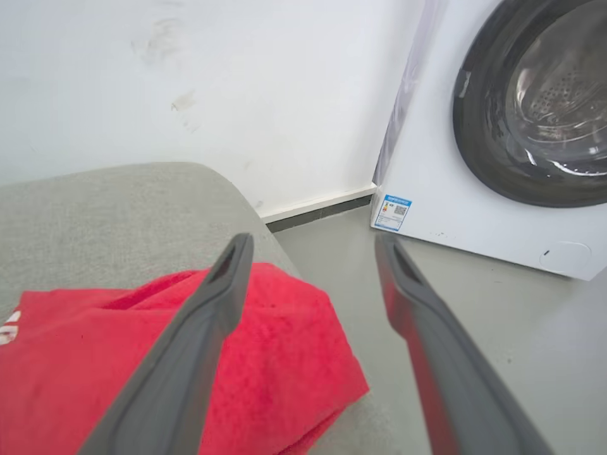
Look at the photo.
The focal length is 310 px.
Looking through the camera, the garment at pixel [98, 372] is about 0.177 m away.
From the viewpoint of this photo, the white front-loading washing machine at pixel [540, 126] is 0.600 m away.
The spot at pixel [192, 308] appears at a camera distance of 0.077 m.
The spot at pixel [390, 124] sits 0.760 m from the camera.
